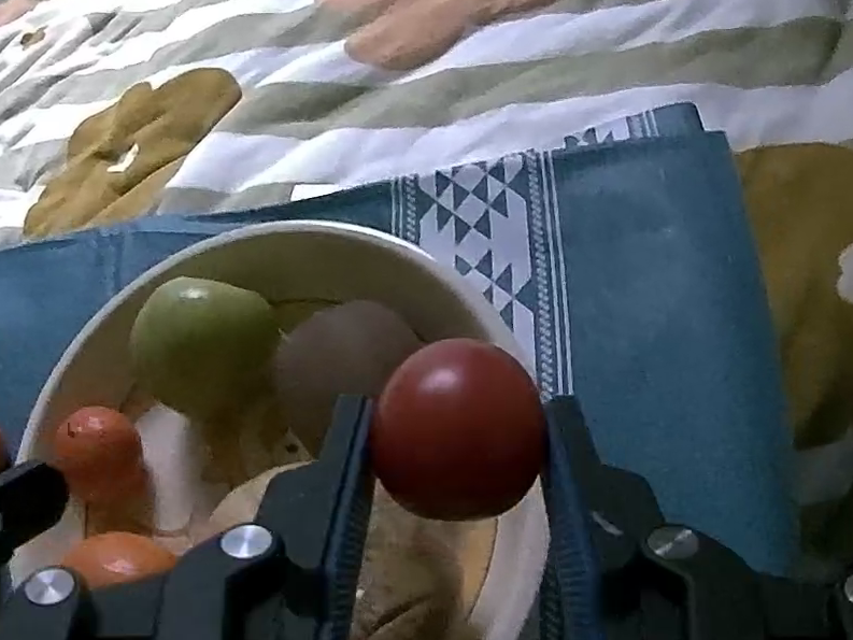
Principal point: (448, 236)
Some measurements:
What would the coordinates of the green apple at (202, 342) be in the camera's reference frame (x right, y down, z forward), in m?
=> (-0.081, 0.030, 0.203)
